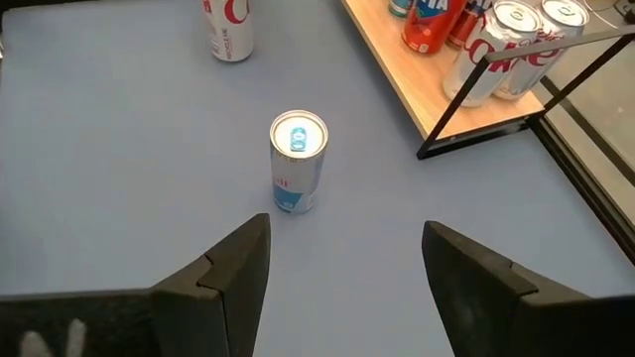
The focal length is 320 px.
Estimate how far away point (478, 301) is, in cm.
7.4
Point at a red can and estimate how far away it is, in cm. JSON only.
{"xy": [433, 15], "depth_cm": 42.6}
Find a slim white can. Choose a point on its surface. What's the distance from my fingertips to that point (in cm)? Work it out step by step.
Where the fingertips would meet: pixel (352, 234), depth ~ 10.9 cm
Slim white can: pixel (299, 133), depth ~ 29.0 cm
Ahead = object depth - fingertip depth = 29.0 - 10.9 = 18.1 cm
Right of the fingertips ~ -3.0 cm
Down from the fingertips ~ -6.0 cm
Distance = sqrt(ahead**2 + right**2 + down**2) = sqrt(18.1**2 + (-3.0)**2 + (-6.0)**2) = 19.3 cm
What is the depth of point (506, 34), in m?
0.348
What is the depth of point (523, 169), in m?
0.460
